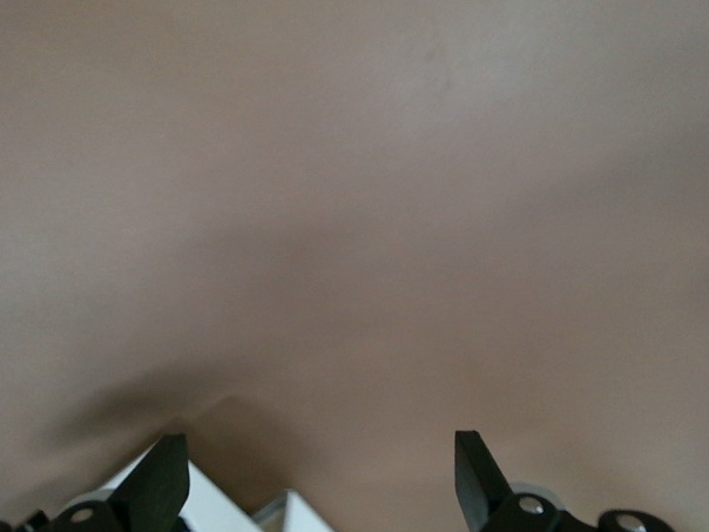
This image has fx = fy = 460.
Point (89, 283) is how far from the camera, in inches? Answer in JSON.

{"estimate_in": 18.1}

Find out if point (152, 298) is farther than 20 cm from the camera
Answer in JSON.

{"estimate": true}

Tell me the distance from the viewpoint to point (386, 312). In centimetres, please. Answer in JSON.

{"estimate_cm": 48.0}

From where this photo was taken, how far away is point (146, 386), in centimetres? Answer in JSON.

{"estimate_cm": 48.8}

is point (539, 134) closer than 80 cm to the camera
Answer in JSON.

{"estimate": true}

